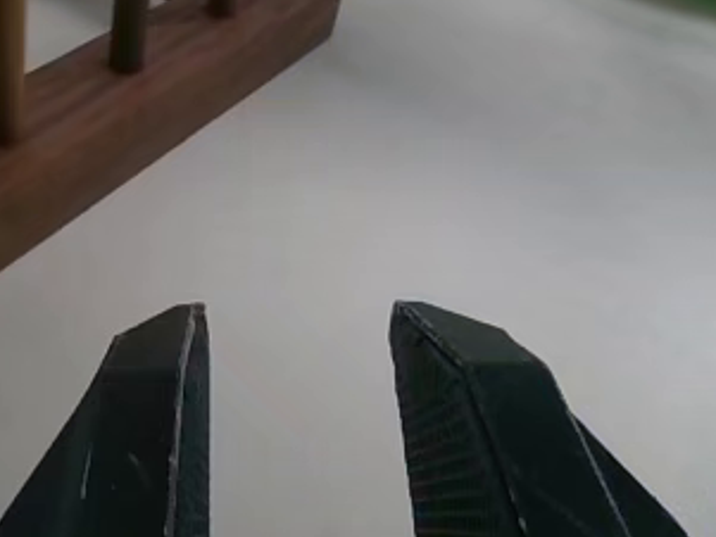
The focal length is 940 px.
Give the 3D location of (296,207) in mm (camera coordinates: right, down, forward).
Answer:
(-14, -14, 210)

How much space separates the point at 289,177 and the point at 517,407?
147mm

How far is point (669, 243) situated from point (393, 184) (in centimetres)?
6.7

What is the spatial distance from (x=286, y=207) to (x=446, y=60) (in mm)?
88

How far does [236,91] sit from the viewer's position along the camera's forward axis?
0.228m

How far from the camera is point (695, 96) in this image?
0.294m

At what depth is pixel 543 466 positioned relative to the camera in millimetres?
72

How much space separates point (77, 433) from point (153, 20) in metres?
0.156

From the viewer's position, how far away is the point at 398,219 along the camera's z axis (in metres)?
0.215

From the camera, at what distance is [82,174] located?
180 mm

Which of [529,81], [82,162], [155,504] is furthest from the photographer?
[529,81]

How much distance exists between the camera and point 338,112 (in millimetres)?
241

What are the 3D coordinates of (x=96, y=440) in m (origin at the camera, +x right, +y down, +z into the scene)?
(-0.020, 0.013, 0.071)

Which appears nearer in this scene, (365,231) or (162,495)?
(162,495)

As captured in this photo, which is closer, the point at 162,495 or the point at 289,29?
the point at 162,495

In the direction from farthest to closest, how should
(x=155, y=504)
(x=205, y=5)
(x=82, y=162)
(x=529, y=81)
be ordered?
(x=529, y=81) → (x=205, y=5) → (x=82, y=162) → (x=155, y=504)

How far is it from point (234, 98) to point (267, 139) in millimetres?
14

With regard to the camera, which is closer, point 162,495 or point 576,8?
point 162,495

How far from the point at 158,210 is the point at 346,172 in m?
0.049

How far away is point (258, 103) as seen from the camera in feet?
0.772

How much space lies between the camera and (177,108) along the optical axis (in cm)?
20.3

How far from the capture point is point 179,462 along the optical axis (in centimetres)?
7.0

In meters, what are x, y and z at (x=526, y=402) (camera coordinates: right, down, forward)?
(0.013, 0.011, 0.078)
